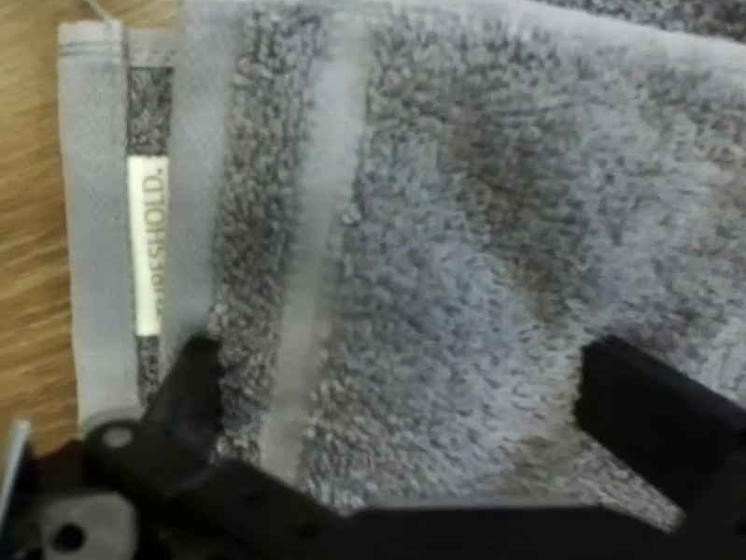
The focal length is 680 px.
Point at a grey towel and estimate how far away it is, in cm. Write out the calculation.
Position in the image: (501, 178)
Edge pixels: (515, 493), (538, 4)
Span in the image = sqrt((538 - 515)^2 + (493 - 4)^2) = 490 px
True span ≈ 11.1 cm
Distance = focal length * true span / span in the image = 680 * 11.1 / 490 = 15.4 cm
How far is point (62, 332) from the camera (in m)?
0.170
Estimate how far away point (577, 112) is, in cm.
14.5
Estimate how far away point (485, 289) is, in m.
0.156
